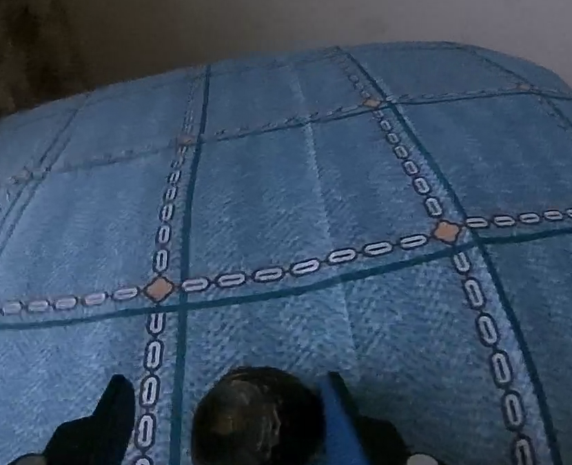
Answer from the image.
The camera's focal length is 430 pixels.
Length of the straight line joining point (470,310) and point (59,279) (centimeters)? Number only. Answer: 18.6
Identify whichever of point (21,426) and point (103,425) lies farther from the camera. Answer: point (21,426)
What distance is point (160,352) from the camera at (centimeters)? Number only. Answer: 15.4
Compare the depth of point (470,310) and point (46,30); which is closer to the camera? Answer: point (470,310)
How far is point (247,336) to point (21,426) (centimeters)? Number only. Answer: 9.9
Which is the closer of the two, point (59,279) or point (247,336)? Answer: point (247,336)
